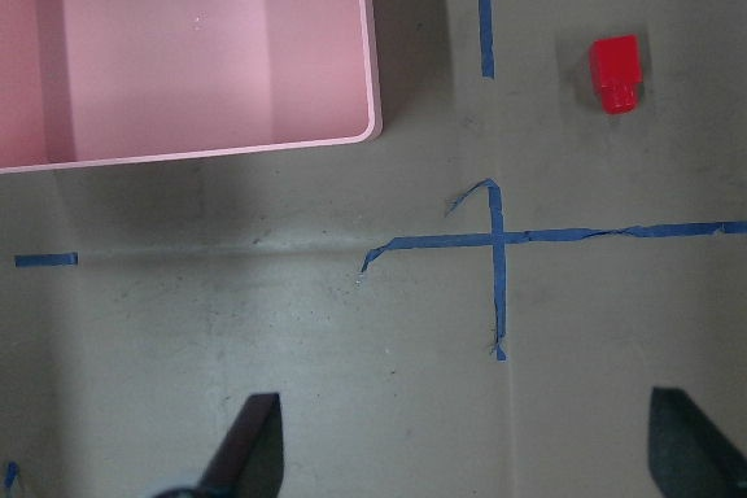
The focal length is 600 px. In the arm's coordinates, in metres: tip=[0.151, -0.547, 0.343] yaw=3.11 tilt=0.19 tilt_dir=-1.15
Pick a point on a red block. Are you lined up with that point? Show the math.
Red block: at (614, 71)
Where the gripper would land: (470, 280)
Error right in the image: about 0.114 m
Error up in the image: about 0.161 m
Image right, in the arm's axes = (cos(yaw), sin(yaw)) = (cos(3.11), sin(3.11)) = (-1.000, 0.032)
Image up, in the arm's axes = (-sin(yaw), cos(yaw)) = (-0.032, -1.000)
Move = error right * image right + error up * image up = 0.114 * (-1.000, 0.032) + 0.161 * (-0.032, -1.000) = (-0.119, -0.157) m
Goal = tip + move = (0.151, -0.547) + (-0.119, -0.157) = (0.032, -0.704) m
Length of the move = sqrt((-0.119)^2 + (-0.157)^2) = 0.197 m
Lined up (within 0.02 m)? 0.197 >= 0.02, so no
